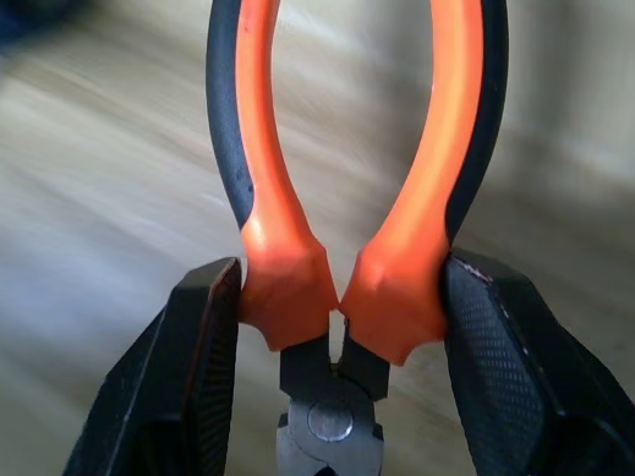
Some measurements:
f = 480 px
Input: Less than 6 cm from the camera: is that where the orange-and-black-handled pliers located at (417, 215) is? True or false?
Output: false
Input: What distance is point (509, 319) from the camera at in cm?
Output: That's 7 cm.
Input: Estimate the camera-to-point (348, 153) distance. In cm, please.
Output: That's 14 cm.
